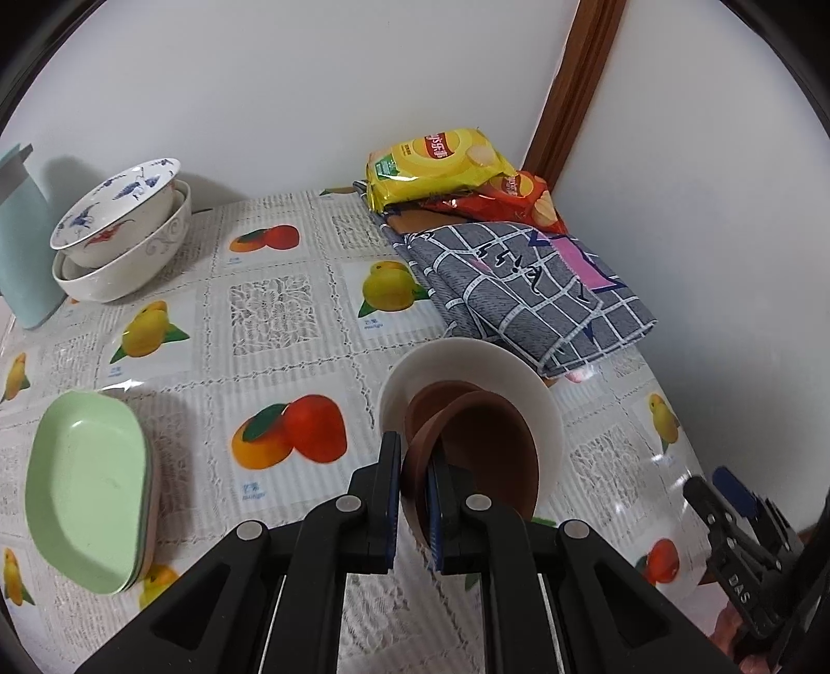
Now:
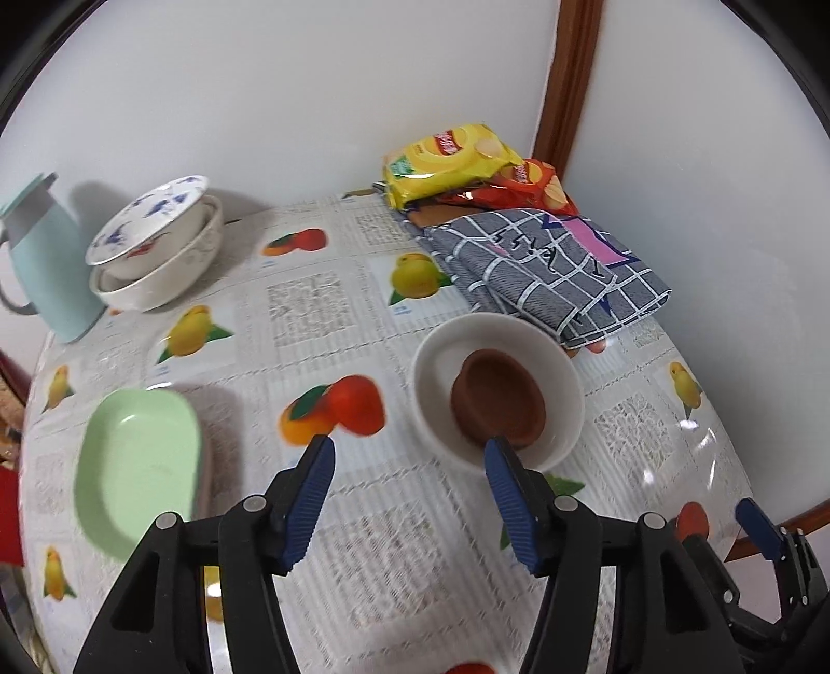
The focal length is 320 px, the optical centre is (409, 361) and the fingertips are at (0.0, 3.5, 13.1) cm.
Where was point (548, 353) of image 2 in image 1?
[528, 385]
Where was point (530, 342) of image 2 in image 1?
[511, 372]
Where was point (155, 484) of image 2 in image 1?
[103, 497]
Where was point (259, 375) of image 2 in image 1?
[214, 386]
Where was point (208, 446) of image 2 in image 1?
[157, 461]
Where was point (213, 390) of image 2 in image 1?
[166, 398]
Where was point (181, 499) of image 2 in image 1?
[130, 515]
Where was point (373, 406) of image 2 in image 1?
[333, 430]
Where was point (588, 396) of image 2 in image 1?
[565, 430]
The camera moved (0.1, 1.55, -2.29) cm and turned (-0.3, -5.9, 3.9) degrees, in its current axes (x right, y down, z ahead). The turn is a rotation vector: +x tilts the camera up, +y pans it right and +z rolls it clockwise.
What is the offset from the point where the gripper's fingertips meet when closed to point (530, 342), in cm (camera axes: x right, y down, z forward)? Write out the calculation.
In image 1: (511, 372)
Lens distortion: too large to triangulate
Estimated depth ≈ 22.8 cm
Right of the camera ≈ 9.1 cm
Down from the camera ≈ -1.4 cm
From the fingertips = (right, down, depth) - fingertips = (9.1, -1.4, 22.8) - (0.0, 3.5, 13.1) = (9.1, -4.9, 9.7) cm
Between the fingers? no
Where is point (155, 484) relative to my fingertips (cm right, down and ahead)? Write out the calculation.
In image 1: (103, 497)
Lens distortion: too large to triangulate
Estimated depth ≈ 17.9 cm
Right of the camera ≈ -20.2 cm
Down from the camera ≈ 9.8 cm
From the fingertips = (right, down, depth) - fingertips = (-20.2, 9.8, 17.9) - (0.0, 3.5, 13.1) = (-20.2, 6.3, 4.8) cm
Between the fingers? no
